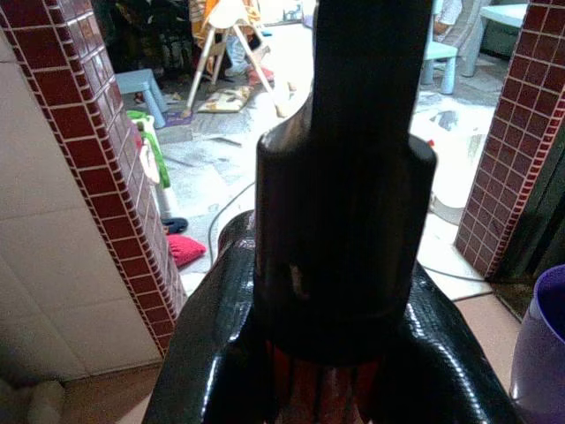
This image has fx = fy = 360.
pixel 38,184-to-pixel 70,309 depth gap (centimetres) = 16.9
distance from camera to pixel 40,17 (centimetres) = 45.3
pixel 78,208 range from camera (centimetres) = 61.7
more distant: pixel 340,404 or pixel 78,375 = pixel 78,375
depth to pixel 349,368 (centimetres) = 6.1
